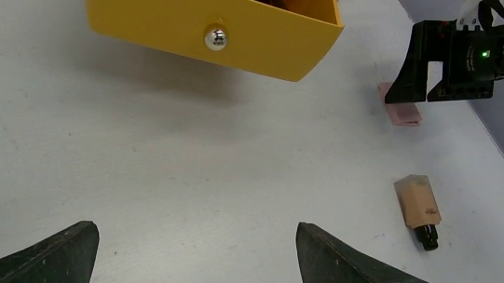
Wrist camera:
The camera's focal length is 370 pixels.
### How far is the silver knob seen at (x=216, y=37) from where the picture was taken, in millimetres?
roughly 320 mm

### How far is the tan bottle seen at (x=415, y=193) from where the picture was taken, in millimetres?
roughly 484 mm

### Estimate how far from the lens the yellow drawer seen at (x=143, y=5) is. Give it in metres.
roughly 0.305 m

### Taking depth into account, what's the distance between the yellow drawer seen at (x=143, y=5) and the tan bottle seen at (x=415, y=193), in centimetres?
roughly 40.8 cm

